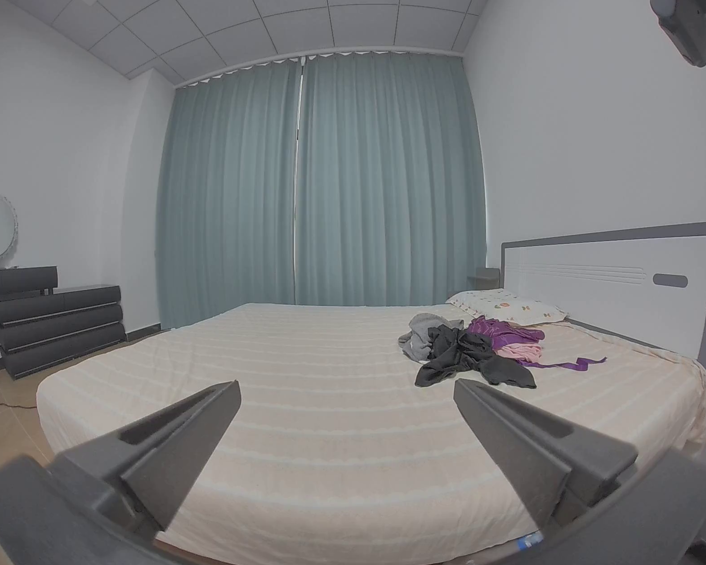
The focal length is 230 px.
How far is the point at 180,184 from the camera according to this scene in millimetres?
1951

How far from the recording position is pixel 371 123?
1822 mm

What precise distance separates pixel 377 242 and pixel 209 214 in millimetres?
1613

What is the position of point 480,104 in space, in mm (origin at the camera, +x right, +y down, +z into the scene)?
(1173, -1596, 1615)

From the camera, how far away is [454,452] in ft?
1.101

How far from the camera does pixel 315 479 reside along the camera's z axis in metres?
0.291

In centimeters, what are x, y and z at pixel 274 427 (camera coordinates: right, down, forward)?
(-15.4, 29.0, 41.1)

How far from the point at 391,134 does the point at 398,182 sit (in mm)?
458

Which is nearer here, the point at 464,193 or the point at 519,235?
the point at 519,235

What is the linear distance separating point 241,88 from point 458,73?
2.254m

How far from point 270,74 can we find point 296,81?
0.340 meters

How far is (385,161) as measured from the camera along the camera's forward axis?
72.91 inches

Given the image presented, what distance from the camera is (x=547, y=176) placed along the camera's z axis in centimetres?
105.0

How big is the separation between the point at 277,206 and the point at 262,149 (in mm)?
593

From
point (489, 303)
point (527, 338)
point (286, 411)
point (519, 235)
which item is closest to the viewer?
point (286, 411)

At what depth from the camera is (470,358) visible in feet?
2.168

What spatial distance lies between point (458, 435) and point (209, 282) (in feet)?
7.541

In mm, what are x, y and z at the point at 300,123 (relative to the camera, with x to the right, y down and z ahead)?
(-483, -1459, 1843)

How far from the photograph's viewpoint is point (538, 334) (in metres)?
0.689

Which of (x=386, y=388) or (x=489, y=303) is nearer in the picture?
(x=386, y=388)

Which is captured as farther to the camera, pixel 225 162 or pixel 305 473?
pixel 225 162

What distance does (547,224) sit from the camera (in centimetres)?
111.6

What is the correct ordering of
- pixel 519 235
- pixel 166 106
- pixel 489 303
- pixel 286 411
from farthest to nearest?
pixel 166 106 → pixel 519 235 → pixel 489 303 → pixel 286 411
